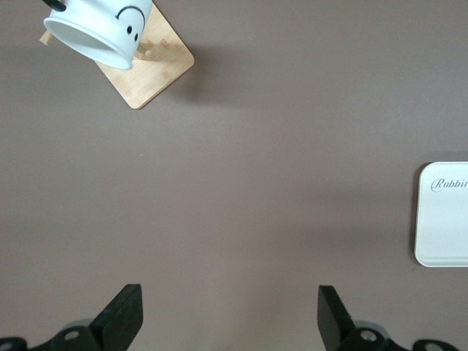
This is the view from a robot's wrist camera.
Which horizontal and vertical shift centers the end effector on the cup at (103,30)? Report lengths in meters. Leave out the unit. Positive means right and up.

[-0.14, 0.22]

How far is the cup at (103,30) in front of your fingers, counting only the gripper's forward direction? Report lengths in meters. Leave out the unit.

0.17

